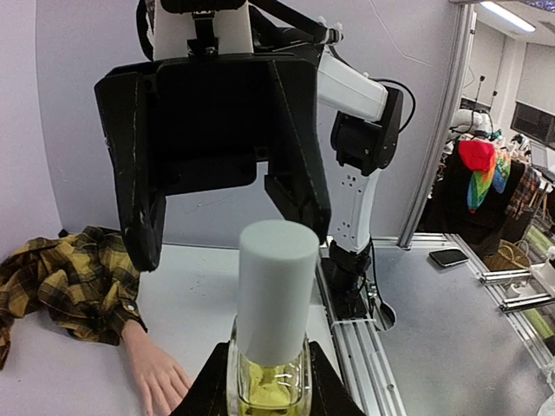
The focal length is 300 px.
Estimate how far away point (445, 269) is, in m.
0.76
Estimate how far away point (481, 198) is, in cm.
120.0
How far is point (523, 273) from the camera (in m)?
0.72
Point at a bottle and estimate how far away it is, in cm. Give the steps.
Pixel: (269, 360)
Edges: (236, 317), (306, 320)
Size in the image = sqrt((306 - 236)^2 + (320 - 317)^2) = 70 px
Real size: about 1.6 cm
Depth = focal length * real size / size in the image = 300 * 1.6 / 70 = 6.9 cm
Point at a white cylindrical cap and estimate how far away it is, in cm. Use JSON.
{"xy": [278, 250], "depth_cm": 5.6}
